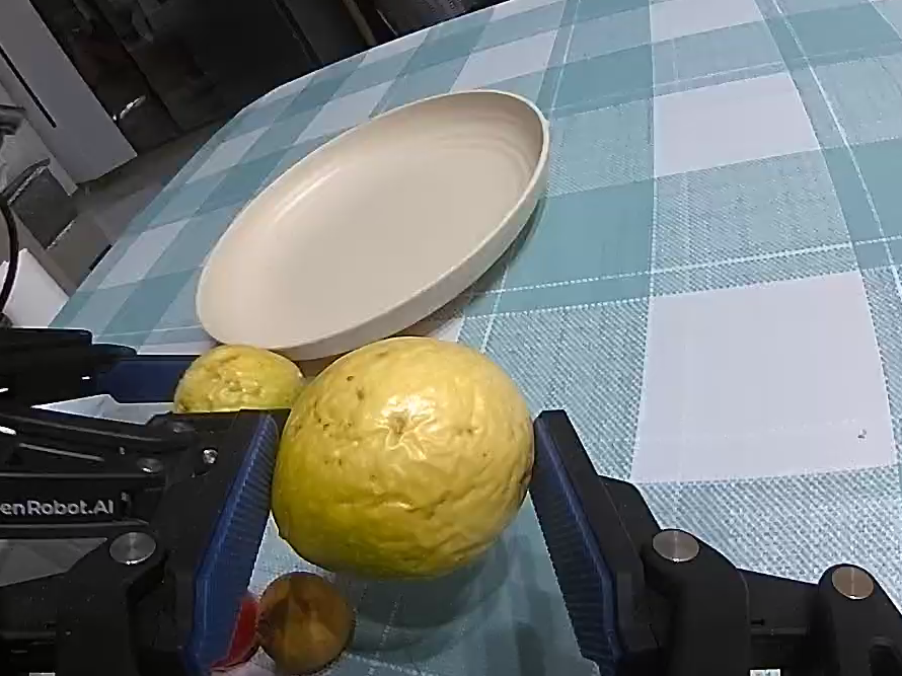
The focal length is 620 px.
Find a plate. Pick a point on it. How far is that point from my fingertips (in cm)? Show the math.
Where the fingertips would meet: pixel (406, 448), depth ≈ 12.9 cm
Plate: pixel (373, 245), depth ≈ 31.7 cm
Ahead = object depth − fingertip depth = 31.7 − 12.9 = 18.8 cm
Right of the fingertips ≈ -1.5 cm
Down from the fingertips ≈ -5.2 cm
Straight-line distance = √(ahead² + right² + down²) = √(18.8² + (-1.5)² + (-5.2)²) = 19.6 cm
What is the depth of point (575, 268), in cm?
23.8
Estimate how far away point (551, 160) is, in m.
0.30
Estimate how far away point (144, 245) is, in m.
0.52
